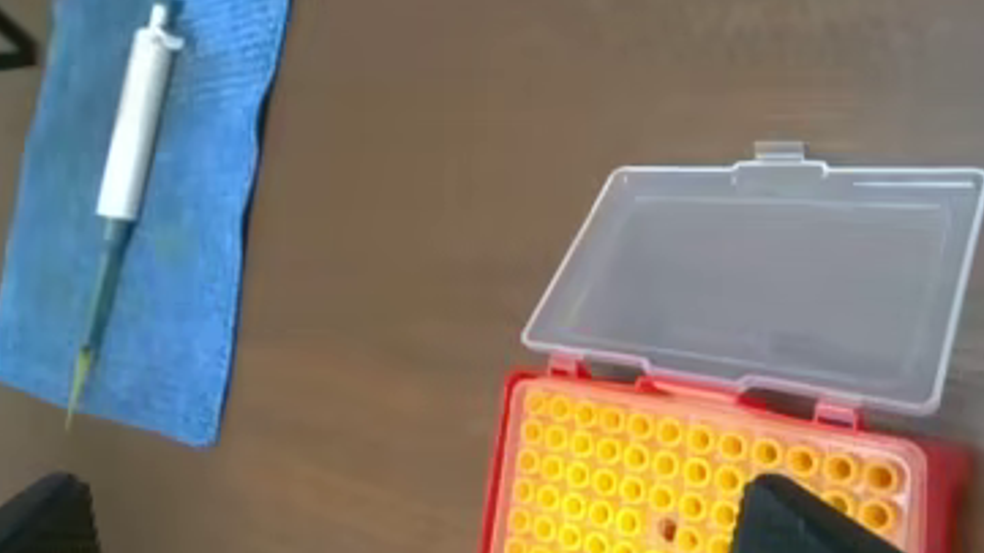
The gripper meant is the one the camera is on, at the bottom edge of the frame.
Operator: you're the gripper. is the cloth at <186, 235> less than 40 inches from your fingertips? Write 1 for yes and 0 for no.
Robot: 1
Operator: Tool tip moves 2.3 inches along its heading. Still short of the tip box at <690, 532> afterwards? Write 1 for yes and 0 for no.
Robot: 1
Operator: Does the end effector have to travel left to line up with the tip box at <690, 532>? Write 1 for yes and 0 for no.
Robot: 0
